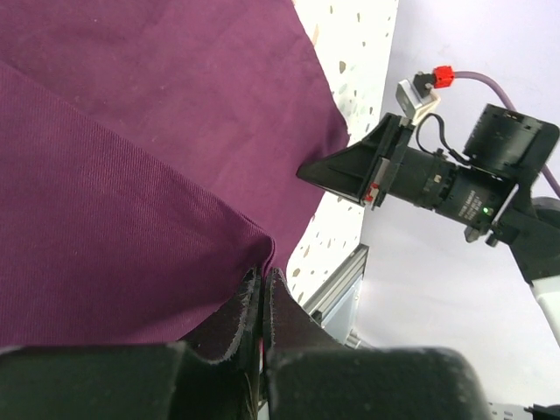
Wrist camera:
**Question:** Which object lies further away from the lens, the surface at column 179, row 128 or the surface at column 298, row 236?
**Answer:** surface at column 298, row 236

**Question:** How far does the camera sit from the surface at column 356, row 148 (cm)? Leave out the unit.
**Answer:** 37.5

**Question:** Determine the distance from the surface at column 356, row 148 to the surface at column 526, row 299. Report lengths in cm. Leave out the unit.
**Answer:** 45.7

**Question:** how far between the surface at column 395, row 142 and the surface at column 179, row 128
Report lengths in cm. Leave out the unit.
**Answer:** 21.9

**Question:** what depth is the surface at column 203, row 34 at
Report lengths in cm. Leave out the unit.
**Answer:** 23.1

